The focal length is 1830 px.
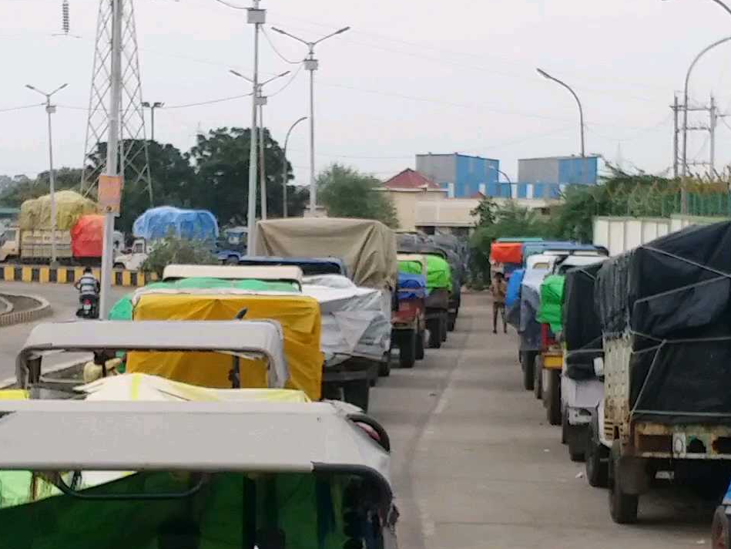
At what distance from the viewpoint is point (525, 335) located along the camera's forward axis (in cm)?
2949

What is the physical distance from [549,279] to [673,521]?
8.24 meters

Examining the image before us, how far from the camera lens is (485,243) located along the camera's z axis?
72.9 metres

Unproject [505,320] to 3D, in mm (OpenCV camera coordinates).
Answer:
(2948, 965, 38477)

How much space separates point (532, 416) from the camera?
26.5 metres

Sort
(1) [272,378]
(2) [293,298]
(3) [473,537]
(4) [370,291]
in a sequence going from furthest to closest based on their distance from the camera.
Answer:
1. (4) [370,291]
2. (2) [293,298]
3. (3) [473,537]
4. (1) [272,378]

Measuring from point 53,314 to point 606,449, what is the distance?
3227 centimetres

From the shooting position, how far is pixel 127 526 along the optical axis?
6.52 m

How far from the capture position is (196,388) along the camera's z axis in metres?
8.69

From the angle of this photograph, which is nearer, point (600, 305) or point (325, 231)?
point (600, 305)

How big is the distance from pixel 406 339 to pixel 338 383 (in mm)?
12005

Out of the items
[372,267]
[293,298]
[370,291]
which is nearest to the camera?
[293,298]

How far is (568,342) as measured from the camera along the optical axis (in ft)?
67.7

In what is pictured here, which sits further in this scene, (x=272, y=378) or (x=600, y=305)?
(x=600, y=305)

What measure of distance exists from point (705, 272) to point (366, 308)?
7594 millimetres

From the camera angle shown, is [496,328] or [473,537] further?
[496,328]

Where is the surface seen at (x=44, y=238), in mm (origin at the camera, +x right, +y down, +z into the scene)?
(-13423, -1496, 76414)

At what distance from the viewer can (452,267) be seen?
49.3m

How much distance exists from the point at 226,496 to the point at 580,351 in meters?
14.1

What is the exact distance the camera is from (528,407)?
1093 inches

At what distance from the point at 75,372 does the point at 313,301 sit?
13.6 feet

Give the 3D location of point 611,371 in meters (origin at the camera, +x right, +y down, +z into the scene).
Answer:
(2.30, 0.91, 17.15)

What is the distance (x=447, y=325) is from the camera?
46.2 m
